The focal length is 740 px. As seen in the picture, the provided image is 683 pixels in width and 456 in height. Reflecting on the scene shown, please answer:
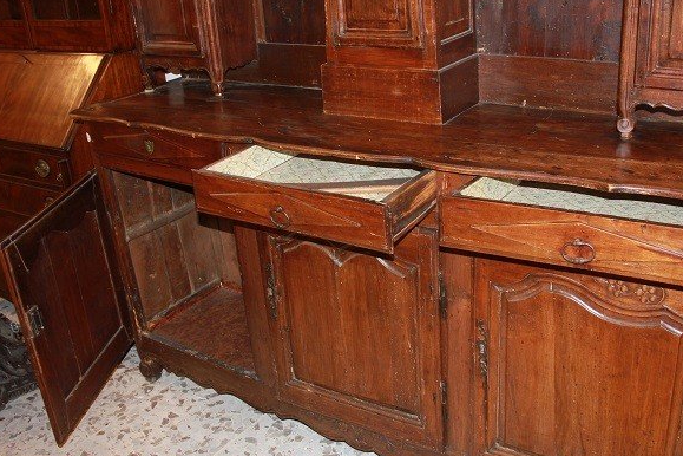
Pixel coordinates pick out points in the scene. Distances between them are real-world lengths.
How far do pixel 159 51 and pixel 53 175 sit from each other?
2.13 ft

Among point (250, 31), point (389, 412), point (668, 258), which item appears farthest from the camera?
point (250, 31)

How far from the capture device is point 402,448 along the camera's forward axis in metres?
2.18

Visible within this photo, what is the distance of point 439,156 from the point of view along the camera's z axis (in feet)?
5.80

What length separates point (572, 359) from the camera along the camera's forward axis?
1.77 meters

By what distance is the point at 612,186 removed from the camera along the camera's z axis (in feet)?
4.96

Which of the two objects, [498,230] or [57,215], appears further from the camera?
[57,215]

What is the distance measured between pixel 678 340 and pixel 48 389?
70.2 inches

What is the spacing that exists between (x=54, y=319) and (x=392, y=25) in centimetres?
137

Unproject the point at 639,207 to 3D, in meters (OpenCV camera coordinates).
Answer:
(0.71, -0.05, 1.72)

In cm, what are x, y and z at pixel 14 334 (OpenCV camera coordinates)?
(-128, 42, 293)

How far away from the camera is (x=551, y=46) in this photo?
2.11 metres

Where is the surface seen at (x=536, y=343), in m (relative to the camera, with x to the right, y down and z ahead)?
(0.48, 0.29, 1.81)

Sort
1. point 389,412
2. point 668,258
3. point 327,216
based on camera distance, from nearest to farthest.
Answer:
1. point 668,258
2. point 327,216
3. point 389,412

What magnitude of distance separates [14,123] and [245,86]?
3.21 feet

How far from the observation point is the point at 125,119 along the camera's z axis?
7.78 feet

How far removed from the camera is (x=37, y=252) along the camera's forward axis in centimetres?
227

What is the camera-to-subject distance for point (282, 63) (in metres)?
2.65

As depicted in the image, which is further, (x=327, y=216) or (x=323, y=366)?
(x=323, y=366)

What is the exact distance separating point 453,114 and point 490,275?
0.54 metres

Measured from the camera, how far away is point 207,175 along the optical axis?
1.89 m

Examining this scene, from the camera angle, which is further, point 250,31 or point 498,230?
point 250,31

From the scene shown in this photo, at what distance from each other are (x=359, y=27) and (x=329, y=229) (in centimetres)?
69
